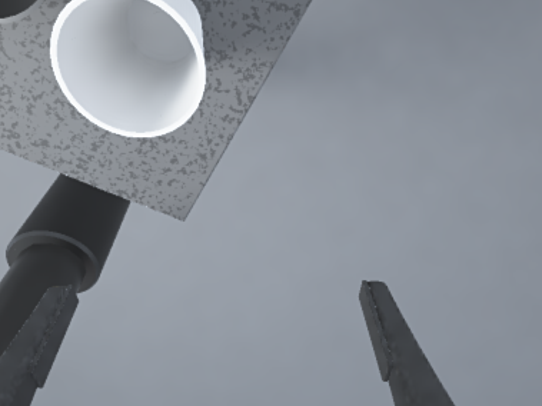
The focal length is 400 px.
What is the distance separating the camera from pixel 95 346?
1.61m

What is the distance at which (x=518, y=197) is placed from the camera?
4.037 feet

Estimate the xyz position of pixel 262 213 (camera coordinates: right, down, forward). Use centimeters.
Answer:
(-2.8, 3.2, 122.9)

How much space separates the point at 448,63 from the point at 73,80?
0.97 meters

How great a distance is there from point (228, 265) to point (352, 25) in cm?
84.1

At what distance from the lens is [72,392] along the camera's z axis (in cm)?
181.5

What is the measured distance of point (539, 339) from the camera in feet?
5.52

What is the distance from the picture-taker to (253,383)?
1.82 metres

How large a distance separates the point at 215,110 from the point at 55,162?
0.15 meters

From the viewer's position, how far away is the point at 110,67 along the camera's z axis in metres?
0.24

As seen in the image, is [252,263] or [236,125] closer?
[236,125]

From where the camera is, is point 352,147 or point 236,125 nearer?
point 236,125

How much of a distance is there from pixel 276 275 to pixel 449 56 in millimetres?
855

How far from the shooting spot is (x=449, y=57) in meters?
0.96

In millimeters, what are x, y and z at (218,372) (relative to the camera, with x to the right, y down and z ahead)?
(-233, 738, 1754)

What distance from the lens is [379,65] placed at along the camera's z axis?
3.158 feet
